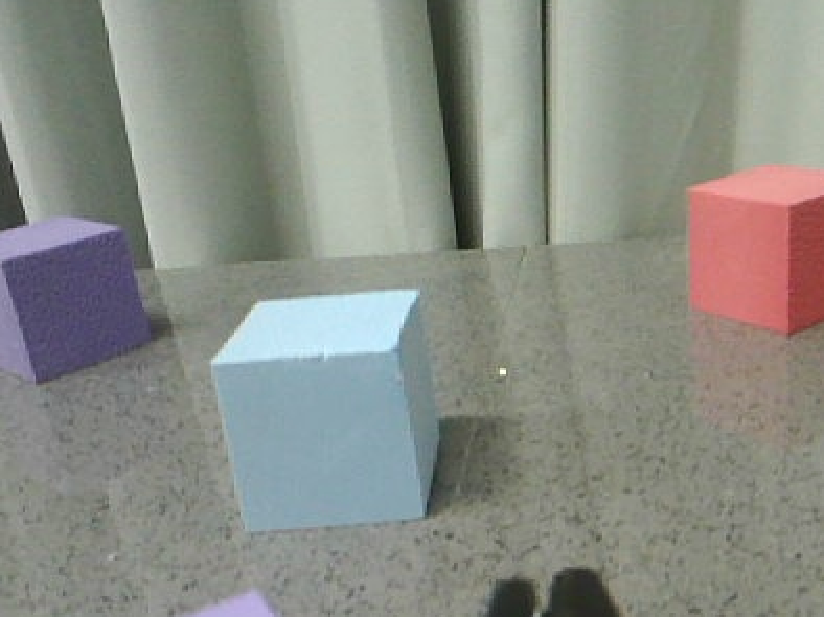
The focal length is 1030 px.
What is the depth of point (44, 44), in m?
0.629
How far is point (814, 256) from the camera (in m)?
0.460
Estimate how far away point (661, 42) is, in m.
0.612
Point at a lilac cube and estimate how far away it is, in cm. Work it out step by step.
Location: (53, 300)
Edge pixels: (32, 224), (70, 368)
Size in the image = √((70 − 32)² + (368 − 224)²) = 149 px
Real size ≈ 7.6 cm
Depth = focal length × real size ÷ size in the image = 1030 × 7.6 ÷ 149 = 52.5 cm
